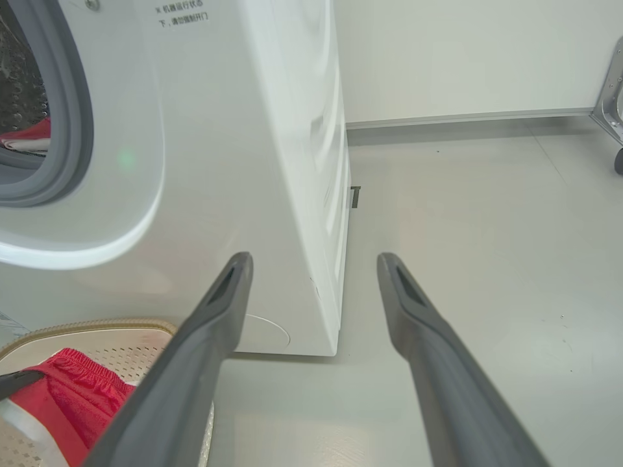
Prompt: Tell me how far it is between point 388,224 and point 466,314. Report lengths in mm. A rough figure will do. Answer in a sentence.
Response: The straight-line distance between point 388,224 and point 466,314 is 246 mm.

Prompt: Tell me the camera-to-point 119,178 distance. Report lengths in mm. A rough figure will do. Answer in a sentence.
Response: In this image, the depth of point 119,178 is roughly 286 mm.

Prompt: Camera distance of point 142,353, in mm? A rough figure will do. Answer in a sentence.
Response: From the viewpoint of this photo, point 142,353 is 420 mm away.

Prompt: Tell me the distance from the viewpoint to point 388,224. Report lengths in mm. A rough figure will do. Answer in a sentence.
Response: The estimated depth of point 388,224 from the camera is 667 mm.

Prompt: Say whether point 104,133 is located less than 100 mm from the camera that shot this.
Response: no

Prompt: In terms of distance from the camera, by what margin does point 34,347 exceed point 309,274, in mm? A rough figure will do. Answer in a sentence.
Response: The depth gap between point 309,274 and the farther point 34,347 is 65 mm.

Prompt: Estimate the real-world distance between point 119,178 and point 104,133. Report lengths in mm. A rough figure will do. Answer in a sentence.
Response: The vector from point 119,178 to point 104,133 has a length of 42 mm.

